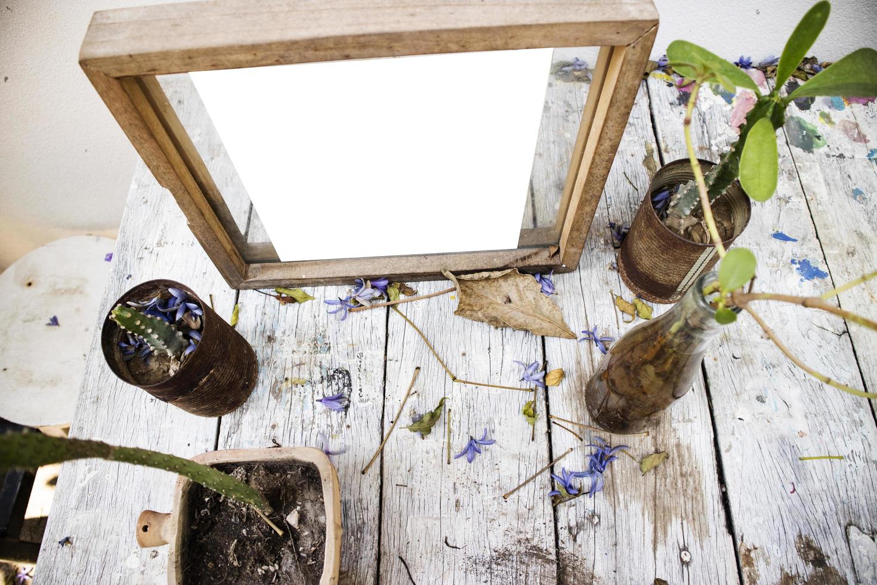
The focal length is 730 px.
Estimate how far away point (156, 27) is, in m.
0.443
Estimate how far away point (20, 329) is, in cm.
84.5
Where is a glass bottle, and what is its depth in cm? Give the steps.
Pixel: (653, 363)
Opposite edges: (597, 424), (716, 276)
Apparent size = √((716 − 597)² + (424 − 276)²) = 190 px
Real size ≈ 13.9 cm
Depth = focal length × real size / apparent size = 730 × 13.9 / 190 = 53.4 cm
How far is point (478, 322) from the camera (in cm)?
66.6
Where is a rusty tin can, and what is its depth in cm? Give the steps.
Pixel: (669, 250)
Opposite edges: (634, 292), (734, 181)
Apparent size = √((734 − 634)² + (292 − 181)²) = 149 px
Real size ≈ 12.5 cm
Depth = focal length × real size / apparent size = 730 × 12.5 / 149 = 61.2 cm
